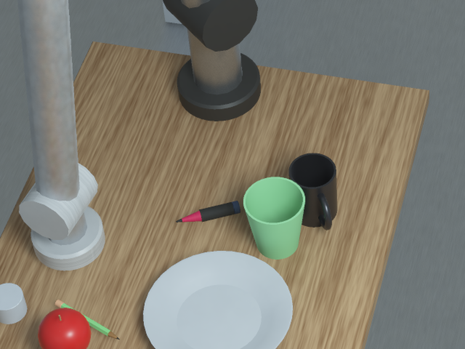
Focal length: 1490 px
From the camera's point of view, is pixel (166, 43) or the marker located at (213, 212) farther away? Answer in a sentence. Pixel (166, 43) is further away.
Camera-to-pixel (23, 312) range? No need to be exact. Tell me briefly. 2.1 metres.
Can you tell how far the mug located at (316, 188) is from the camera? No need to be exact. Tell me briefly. Around 2.1 metres.
